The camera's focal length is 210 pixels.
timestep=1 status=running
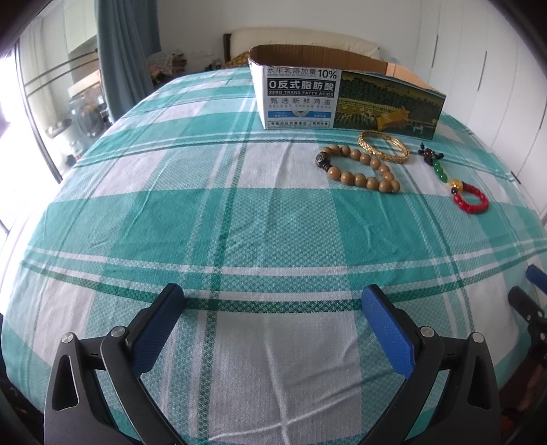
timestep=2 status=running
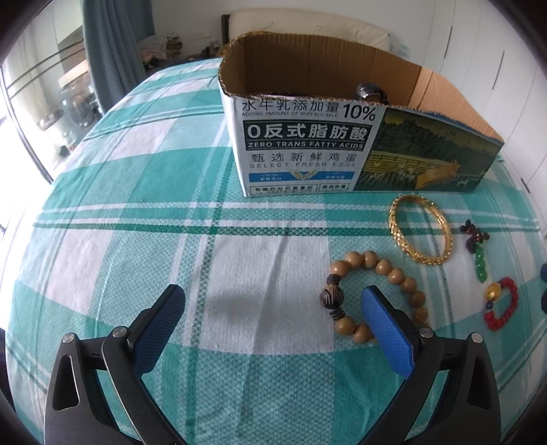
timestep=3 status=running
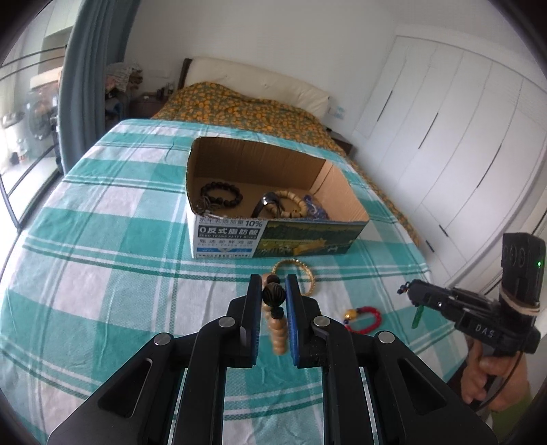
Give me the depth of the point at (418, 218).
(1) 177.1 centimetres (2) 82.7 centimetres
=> 1
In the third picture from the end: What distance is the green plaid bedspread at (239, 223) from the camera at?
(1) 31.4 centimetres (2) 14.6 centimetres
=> 2
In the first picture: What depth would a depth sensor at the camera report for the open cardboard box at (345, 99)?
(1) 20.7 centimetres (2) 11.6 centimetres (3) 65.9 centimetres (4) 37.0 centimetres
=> 1
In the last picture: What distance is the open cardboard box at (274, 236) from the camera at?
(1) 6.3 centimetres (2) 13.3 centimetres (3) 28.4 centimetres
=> 3
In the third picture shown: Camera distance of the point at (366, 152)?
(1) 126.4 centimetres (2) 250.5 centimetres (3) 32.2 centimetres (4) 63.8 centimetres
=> 2
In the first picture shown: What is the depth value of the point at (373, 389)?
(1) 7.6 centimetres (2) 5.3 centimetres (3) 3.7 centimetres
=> 1
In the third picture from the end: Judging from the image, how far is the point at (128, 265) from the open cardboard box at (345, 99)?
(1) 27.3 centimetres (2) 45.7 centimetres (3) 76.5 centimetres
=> 1
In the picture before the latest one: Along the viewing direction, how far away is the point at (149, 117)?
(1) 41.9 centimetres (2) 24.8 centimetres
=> 2
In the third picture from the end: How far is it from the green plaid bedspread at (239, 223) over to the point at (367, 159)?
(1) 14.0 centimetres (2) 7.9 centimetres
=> 1
